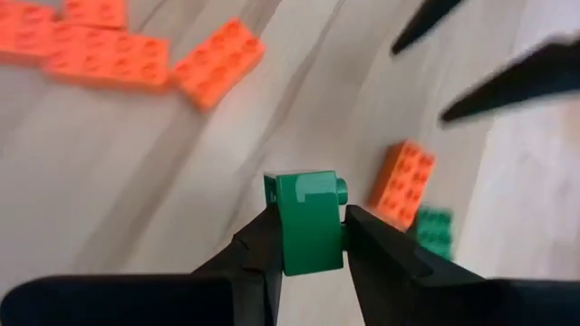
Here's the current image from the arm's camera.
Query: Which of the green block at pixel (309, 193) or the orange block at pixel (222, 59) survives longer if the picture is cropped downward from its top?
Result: the green block
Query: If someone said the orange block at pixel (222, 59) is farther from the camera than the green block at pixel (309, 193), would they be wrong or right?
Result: right
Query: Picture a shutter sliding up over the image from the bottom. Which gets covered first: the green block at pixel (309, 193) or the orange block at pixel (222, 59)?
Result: the green block
